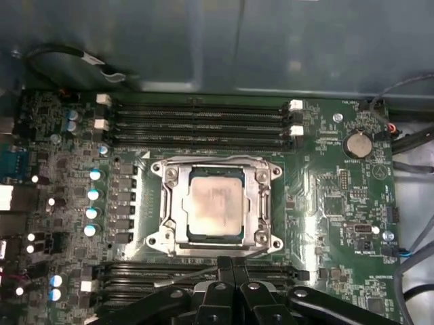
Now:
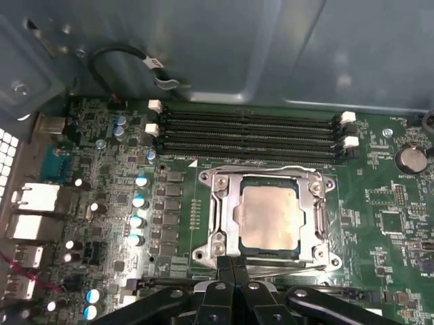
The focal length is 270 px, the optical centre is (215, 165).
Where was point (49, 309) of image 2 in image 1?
[18, 293]
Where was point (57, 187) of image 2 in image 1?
[12, 187]
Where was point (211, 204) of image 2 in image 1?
[162, 194]
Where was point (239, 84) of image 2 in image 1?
[187, 73]
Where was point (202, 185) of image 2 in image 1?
[154, 176]
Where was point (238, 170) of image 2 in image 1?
[187, 161]
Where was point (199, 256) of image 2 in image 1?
[152, 242]
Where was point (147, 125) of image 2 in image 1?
[96, 121]
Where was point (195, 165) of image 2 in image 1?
[148, 156]
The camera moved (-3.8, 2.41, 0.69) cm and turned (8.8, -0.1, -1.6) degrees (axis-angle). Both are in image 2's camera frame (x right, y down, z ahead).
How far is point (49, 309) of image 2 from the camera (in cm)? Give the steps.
Same point in image 1: (18, 293)
Lens distortion: small
With the camera's turn undone = (18, 293) rotated by (-8.8, 0.1, 1.6) degrees = (-3, 342)
Disparity in x = -3 - 49 = -52 px
Pixels from centre = -3 - 215 = -218 px
Depth = (focal length × move right - pixels from centre × move ahead) / disparity = (270 × (-3.8) - (-218) × 0.69) / (-52) = (-1026 - (-150.42)) / (-52) = -875.58 / (-52) = 16.8 cm
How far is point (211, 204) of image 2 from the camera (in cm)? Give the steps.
Same point in image 1: (162, 194)
Lens distortion: small
With the camera's turn undone = (162, 194) rotated by (-8.8, 0.1, 1.6) degrees = (160, 235)
Disparity in x = 160 - 211 = -51 px
Pixels from centre = 160 - 215 = -55 px
Depth = (focal length × move right - pixels from centre × move ahead) / disparity = (270 × (-3.8) - (-55) × 0.69) / (-51) = (-1026 - (-37.95)) / (-51) = -988.05 / (-51) = 19.4 cm
